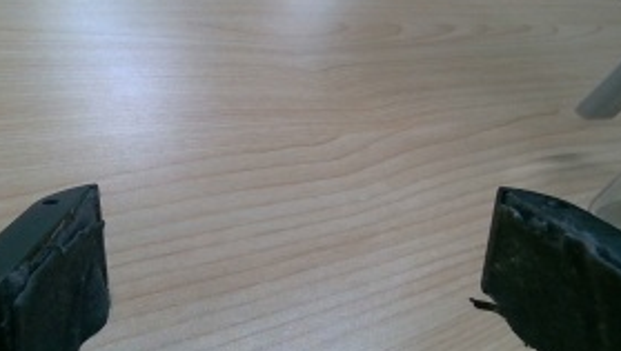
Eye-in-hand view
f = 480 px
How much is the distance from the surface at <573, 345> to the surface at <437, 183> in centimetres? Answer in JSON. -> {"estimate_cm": 13.1}
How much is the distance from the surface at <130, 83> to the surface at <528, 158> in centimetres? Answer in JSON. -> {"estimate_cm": 18.8}
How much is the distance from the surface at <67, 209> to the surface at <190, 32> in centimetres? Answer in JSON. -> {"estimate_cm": 17.6}
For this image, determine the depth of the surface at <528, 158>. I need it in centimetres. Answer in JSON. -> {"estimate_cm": 24.7}
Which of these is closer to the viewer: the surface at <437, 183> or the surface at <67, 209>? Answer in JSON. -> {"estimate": "surface at <67, 209>"}
